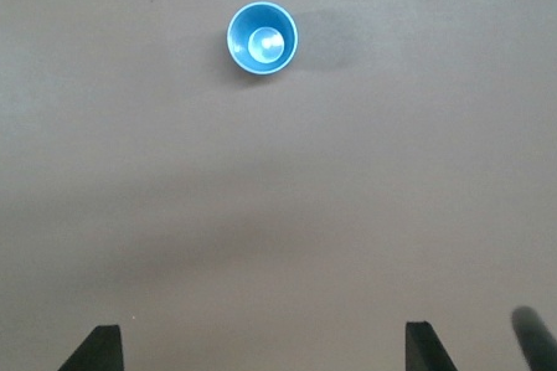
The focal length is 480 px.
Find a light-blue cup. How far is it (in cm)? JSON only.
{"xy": [262, 32], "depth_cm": 61.3}
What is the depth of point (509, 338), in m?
0.703
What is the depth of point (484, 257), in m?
0.685
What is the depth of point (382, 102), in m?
0.652
